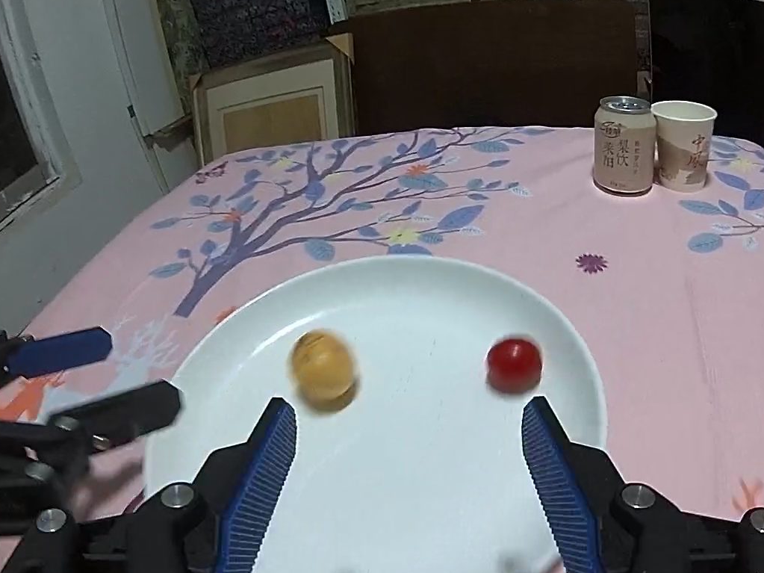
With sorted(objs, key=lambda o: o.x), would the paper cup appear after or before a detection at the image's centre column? After
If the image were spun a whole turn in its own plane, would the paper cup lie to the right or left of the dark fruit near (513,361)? Right
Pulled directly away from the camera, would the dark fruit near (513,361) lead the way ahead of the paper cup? No
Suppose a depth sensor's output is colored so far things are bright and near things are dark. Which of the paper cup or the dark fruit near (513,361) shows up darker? The dark fruit
